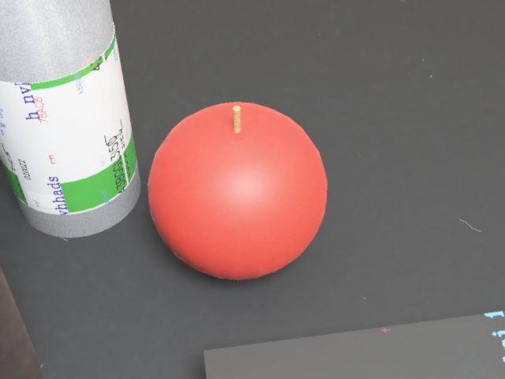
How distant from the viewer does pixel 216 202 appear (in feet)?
0.74

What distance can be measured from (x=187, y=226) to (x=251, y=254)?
0.02m

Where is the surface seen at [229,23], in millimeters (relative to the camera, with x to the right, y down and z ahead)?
(-13, -94, 384)

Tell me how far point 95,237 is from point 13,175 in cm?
4.2

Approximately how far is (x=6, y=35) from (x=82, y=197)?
76 mm

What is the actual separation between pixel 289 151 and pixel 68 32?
0.269 ft

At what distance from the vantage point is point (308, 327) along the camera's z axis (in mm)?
254

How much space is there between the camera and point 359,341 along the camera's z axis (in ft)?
0.72

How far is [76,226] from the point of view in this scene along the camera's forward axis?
0.906ft

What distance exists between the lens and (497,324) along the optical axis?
0.22m

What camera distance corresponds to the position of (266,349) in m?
0.22

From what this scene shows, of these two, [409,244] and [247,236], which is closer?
[247,236]

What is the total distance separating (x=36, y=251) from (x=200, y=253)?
81 millimetres

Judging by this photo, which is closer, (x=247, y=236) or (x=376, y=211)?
(x=247, y=236)

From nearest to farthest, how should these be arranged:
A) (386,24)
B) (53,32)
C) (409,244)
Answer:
(53,32) < (409,244) < (386,24)

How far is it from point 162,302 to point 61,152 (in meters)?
0.07

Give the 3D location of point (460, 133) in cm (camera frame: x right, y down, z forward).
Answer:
(9.9, -2.7, 32.5)

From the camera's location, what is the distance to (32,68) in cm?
21.7

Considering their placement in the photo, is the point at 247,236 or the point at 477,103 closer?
the point at 247,236

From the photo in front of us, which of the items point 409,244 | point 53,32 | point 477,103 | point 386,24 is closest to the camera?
point 53,32

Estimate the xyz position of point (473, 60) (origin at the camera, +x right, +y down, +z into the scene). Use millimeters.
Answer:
(118, -69, 363)

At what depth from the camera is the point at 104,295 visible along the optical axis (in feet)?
0.86

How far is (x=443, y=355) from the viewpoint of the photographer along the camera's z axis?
0.22 m
